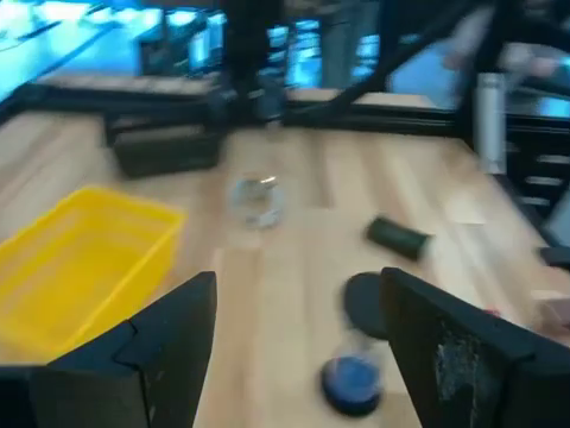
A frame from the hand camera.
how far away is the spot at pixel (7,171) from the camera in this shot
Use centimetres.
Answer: 46.8 centimetres
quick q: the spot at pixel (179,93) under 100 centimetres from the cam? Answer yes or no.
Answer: yes
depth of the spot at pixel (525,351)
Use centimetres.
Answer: 6.3 centimetres
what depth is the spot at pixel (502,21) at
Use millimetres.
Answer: 539 millimetres
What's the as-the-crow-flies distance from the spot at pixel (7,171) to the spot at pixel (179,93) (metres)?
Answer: 0.307 metres
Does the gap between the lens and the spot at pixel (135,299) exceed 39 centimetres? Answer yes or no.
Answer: no
